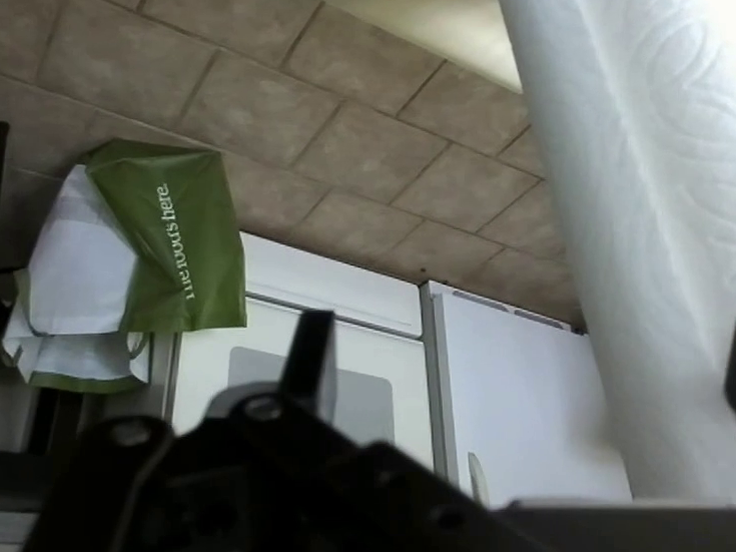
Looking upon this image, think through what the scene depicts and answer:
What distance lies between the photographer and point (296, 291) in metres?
2.121

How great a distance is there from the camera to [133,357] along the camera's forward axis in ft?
6.127

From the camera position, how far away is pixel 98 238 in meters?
1.721

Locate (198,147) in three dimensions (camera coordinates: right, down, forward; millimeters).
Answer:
(-422, -322, 1849)

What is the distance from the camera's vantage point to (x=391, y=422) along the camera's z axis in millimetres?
2070

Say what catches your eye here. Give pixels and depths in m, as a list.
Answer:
- paper towel roll [710,165]: 0.190 m

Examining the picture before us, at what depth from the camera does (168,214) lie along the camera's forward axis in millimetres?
1729

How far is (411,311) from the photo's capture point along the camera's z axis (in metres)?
2.335

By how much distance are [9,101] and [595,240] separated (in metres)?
1.775

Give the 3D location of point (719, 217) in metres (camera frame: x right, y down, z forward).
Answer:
(0.089, -0.015, 0.182)

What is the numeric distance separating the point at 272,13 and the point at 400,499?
1544 mm

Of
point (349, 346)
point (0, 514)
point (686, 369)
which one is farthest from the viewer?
point (349, 346)

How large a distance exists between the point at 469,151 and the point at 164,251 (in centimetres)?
79.9

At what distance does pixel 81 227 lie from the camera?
1734 mm

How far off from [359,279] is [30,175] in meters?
0.957

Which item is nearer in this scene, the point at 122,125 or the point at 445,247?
the point at 122,125

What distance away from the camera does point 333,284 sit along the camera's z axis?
221.2 cm

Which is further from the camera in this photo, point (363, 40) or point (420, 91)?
point (420, 91)
